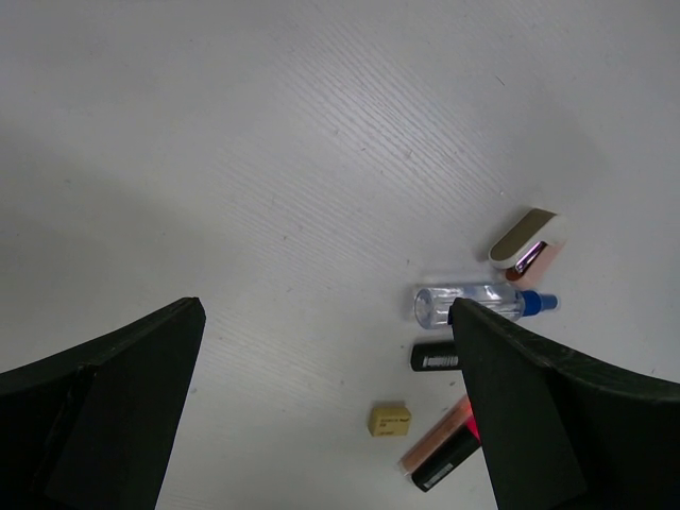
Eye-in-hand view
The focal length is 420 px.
depth order the surface at (x=267, y=226) vs the surface at (x=376, y=332) - farther: the surface at (x=376, y=332)
the surface at (x=378, y=408) depth estimate: 35.4 centimetres
the surface at (x=166, y=206) / the surface at (x=376, y=332) distance: 18.0 centimetres
far object the surface at (x=166, y=206) vs the surface at (x=401, y=243): the surface at (x=401, y=243)
the surface at (x=374, y=283) distance to camera: 31.7 centimetres
